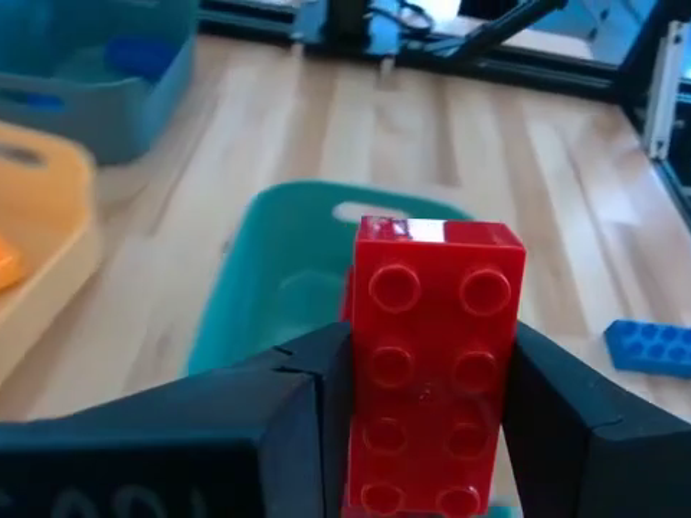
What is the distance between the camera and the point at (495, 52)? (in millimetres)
589 mm.
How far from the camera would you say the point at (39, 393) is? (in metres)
0.273 m.
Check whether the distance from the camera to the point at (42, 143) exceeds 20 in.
No.
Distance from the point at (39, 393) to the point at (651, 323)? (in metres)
0.425 m.
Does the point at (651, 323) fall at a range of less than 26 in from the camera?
Yes.
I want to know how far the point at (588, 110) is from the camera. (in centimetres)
56.6 cm.
